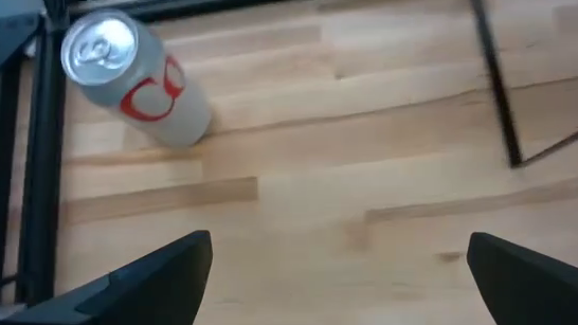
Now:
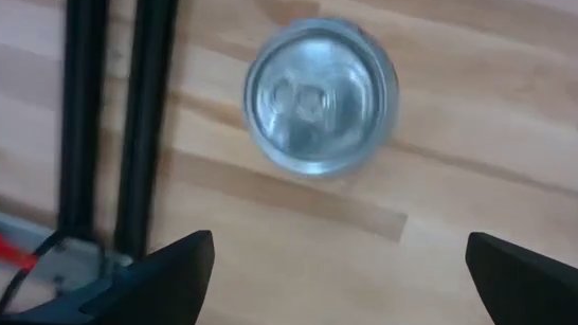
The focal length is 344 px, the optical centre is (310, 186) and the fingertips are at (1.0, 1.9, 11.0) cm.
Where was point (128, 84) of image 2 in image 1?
[27, 166]
